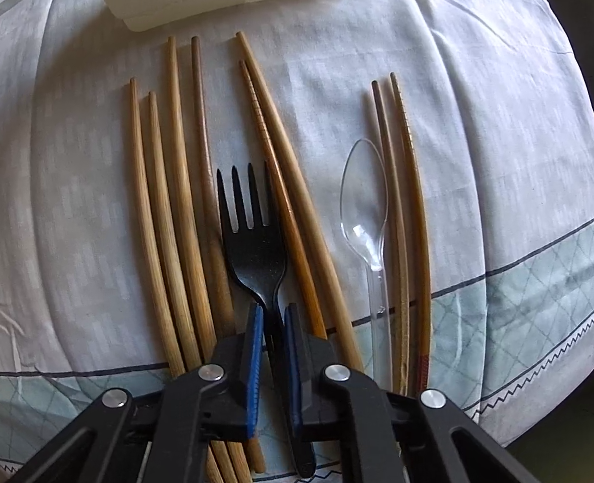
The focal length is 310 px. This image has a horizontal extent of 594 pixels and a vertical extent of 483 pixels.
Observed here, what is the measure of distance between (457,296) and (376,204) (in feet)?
0.23

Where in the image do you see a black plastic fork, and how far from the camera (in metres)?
(252,236), 0.129 metres

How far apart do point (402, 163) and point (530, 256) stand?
0.365ft

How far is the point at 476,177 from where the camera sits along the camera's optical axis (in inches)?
5.85

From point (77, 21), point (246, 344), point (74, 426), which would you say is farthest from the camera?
point (77, 21)

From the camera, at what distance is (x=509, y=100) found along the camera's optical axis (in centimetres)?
15.3

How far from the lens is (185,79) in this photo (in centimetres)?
12.6

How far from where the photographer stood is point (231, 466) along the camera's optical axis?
0.13m

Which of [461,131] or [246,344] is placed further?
[461,131]

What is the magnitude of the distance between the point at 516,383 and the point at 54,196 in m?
0.31

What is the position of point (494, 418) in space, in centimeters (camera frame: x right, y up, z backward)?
(14.2, -12.3, -15.7)

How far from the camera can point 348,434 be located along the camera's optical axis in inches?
2.31

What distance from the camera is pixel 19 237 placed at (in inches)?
4.55

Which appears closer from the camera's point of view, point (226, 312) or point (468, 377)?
point (226, 312)

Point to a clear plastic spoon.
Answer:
(367, 216)

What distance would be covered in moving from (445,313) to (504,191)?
8.0 cm

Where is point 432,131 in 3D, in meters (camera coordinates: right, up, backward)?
(0.072, 0.057, -0.144)

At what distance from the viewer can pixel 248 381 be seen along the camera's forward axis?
7.6cm

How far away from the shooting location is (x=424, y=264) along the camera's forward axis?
0.465ft
